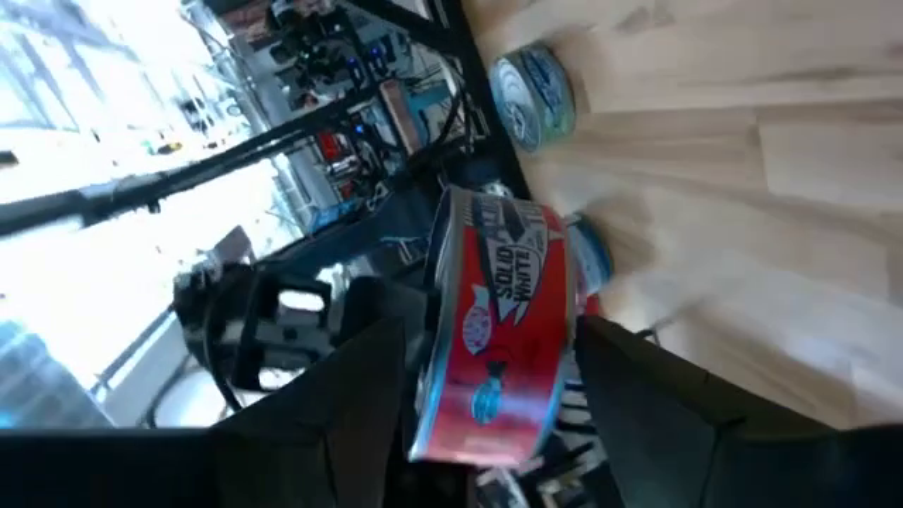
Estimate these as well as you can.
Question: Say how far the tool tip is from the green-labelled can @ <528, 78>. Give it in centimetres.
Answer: Roughly 29.0 centimetres.

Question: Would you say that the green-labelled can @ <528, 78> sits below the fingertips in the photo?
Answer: No.

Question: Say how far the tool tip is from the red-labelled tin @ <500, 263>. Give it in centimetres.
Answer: Roughly 2.0 centimetres.

